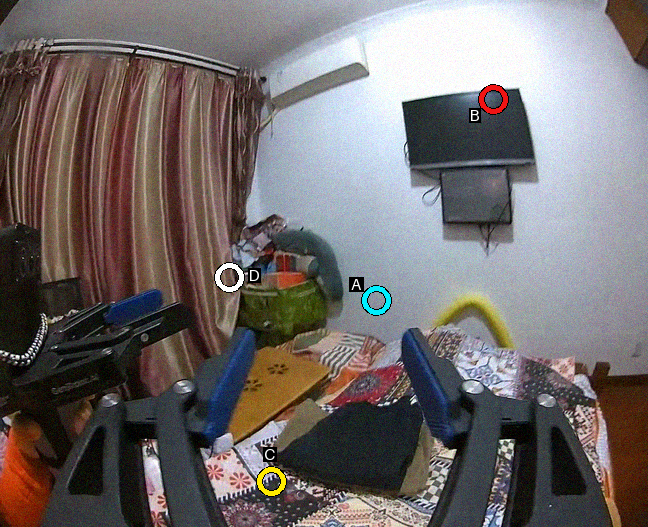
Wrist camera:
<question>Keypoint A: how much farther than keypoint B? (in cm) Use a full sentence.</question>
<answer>In this image, keypoint A is behind keypoint B by roughly 72 cm.</answer>
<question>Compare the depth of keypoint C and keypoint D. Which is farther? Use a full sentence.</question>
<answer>Of keypoint C and keypoint D, the one with the larger depth is keypoint D.</answer>
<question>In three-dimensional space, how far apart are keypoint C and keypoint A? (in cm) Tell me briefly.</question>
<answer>Straight-line distance, keypoint C to keypoint A: 147 cm.</answer>
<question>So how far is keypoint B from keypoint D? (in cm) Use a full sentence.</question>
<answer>The estimated distance from keypoint D to keypoint B is 204 cm.</answer>
